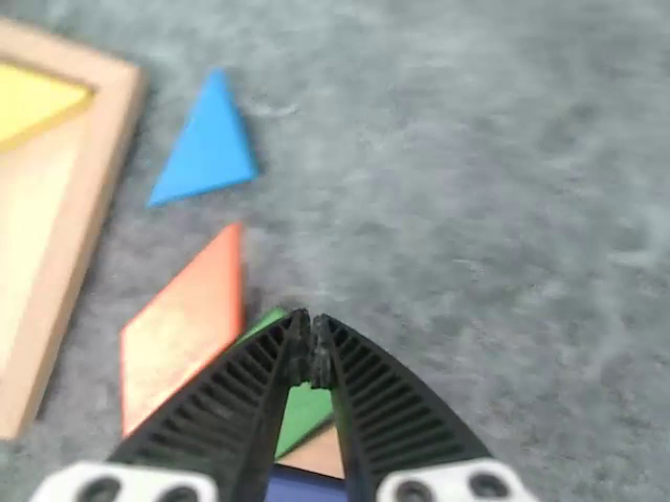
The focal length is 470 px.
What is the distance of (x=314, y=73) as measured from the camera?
15.5 cm

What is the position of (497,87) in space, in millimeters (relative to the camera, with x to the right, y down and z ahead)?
(51, -55, 158)

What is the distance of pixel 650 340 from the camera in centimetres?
16.2

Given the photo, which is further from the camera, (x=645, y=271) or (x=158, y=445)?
(x=645, y=271)

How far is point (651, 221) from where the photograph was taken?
0.527 feet

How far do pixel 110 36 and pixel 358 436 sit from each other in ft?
0.476

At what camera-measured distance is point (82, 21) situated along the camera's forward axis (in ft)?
0.498

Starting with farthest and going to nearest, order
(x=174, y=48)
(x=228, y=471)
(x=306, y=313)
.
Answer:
(x=174, y=48), (x=306, y=313), (x=228, y=471)

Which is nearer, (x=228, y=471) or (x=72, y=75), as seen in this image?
(x=228, y=471)

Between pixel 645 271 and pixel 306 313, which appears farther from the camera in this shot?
pixel 645 271

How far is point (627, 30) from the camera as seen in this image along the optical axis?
0.523 feet

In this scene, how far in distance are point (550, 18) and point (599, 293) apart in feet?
0.308

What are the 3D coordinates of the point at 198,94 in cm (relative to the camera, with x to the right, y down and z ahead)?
(-4.8, -5.1, 15.3)

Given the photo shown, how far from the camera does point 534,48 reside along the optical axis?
158mm

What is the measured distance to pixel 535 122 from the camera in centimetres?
15.8

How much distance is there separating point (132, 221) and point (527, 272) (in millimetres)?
132

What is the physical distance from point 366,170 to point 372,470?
3.95 inches

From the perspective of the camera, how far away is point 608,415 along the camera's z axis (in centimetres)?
16.3

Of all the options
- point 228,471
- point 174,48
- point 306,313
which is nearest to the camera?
point 228,471

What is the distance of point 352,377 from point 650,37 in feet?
0.505

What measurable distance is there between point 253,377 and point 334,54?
10.6cm

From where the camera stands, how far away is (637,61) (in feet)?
0.524

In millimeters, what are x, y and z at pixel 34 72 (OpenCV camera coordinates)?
(-98, -56, 147)
